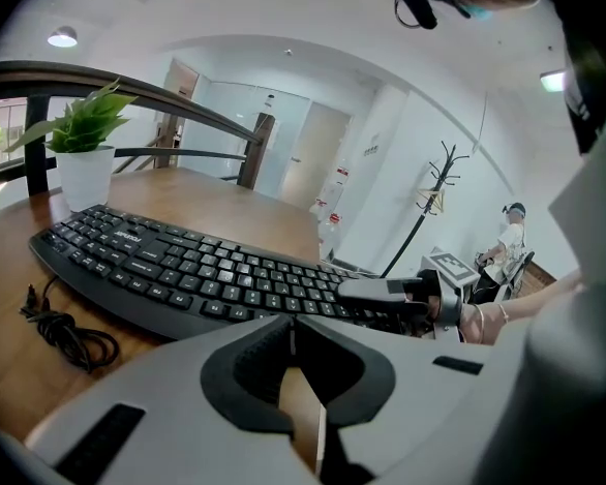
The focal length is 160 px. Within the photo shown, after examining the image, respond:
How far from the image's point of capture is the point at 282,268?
0.611 feet

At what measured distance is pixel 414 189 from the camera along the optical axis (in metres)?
1.399

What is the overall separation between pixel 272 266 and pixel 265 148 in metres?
1.670

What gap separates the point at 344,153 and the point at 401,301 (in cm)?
320.4

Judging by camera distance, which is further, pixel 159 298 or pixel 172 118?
pixel 172 118

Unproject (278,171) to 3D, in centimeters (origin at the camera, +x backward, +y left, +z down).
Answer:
(-303.7, 49.1, -147.5)

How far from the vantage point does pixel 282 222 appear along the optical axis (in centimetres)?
36.9

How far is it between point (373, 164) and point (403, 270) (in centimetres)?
132.5

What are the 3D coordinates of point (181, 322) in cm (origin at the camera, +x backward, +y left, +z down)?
(-8.3, 8.1, 5.5)

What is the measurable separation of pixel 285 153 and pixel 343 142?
1154 millimetres

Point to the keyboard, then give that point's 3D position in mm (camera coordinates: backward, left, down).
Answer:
(168, 274), at (-106, 114, 28)

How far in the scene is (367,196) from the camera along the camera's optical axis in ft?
4.916

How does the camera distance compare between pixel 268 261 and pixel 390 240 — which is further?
pixel 390 240

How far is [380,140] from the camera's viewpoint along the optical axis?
60.61 inches

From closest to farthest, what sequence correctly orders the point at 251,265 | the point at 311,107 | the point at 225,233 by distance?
1. the point at 251,265
2. the point at 225,233
3. the point at 311,107

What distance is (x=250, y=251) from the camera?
0.192 meters

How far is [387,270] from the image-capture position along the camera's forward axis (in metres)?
1.578

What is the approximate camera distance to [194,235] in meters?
0.173
